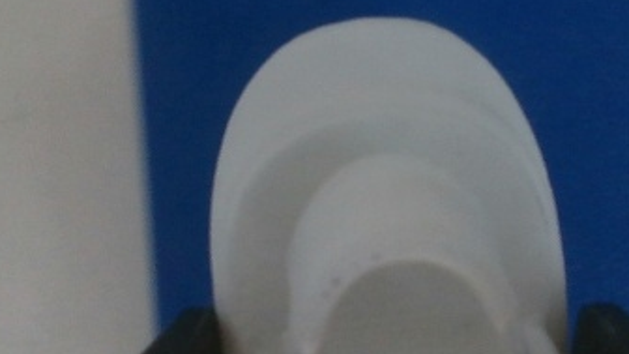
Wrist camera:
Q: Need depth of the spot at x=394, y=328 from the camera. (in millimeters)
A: about 143 mm
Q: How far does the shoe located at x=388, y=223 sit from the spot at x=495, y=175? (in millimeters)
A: about 22 mm
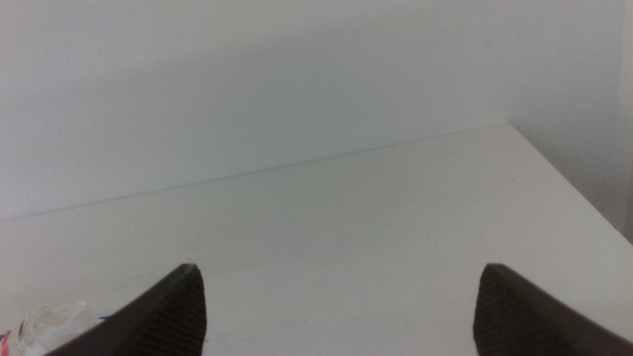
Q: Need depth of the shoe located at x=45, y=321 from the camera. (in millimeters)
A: about 393 mm
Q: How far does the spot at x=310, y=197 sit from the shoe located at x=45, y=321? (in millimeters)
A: about 308 mm
